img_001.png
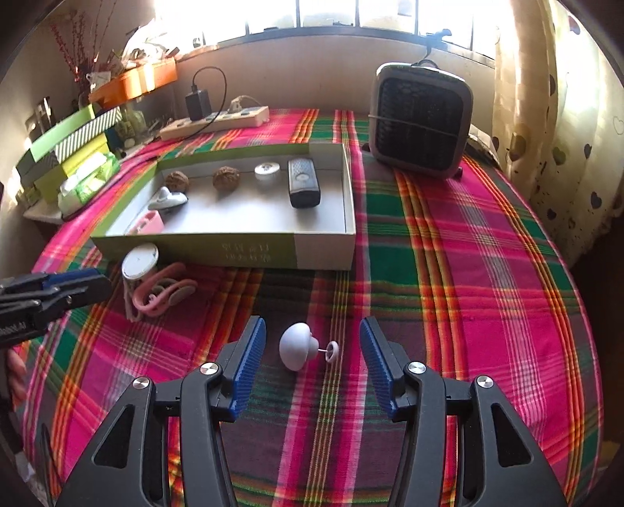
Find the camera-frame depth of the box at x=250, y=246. Roughly 15.3 centimetres.
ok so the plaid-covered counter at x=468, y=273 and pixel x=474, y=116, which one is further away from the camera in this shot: Pixel x=474, y=116.
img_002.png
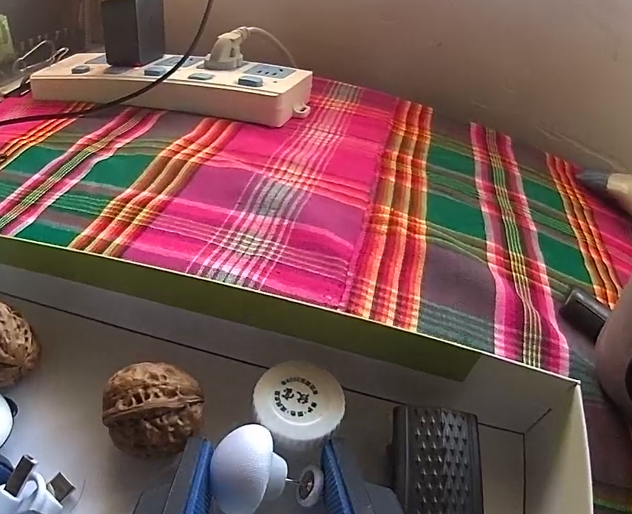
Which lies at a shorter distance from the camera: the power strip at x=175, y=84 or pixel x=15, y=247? Pixel x=15, y=247.
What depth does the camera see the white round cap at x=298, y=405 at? Roughly 11.6 centimetres.
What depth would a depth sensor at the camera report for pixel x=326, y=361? Roughly 13.3 centimetres.
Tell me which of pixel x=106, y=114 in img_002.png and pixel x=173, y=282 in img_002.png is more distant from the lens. Pixel x=106, y=114 in img_002.png.
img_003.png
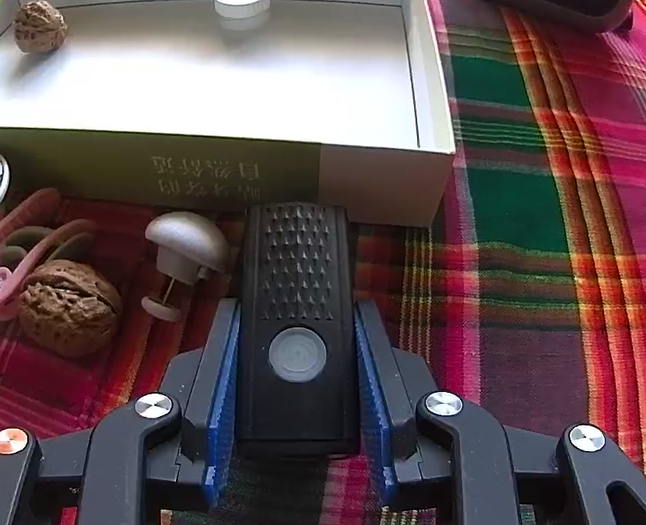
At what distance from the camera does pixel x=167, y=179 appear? Roughly 14.1 centimetres.
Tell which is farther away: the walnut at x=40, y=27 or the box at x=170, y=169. The walnut.
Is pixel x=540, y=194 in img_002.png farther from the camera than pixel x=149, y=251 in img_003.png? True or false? True.
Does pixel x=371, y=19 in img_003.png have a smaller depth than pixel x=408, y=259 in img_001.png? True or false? False.
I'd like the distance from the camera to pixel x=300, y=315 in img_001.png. Roughly 14.9 centimetres.
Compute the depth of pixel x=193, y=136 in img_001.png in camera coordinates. Roughly 40.9 centimetres.
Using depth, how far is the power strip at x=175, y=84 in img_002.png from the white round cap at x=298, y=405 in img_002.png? Roughly 27.0 centimetres.
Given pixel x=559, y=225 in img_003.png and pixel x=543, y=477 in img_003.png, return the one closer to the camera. Pixel x=543, y=477 in img_003.png.
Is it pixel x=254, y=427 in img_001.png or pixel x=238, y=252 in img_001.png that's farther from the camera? Pixel x=238, y=252 in img_001.png.
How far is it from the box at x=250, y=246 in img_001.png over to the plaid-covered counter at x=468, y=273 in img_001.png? Roughly 16.8 centimetres.
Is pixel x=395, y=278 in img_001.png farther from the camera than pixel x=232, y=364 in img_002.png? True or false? True.
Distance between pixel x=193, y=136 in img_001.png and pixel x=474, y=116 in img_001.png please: Roughly 66.8 centimetres.
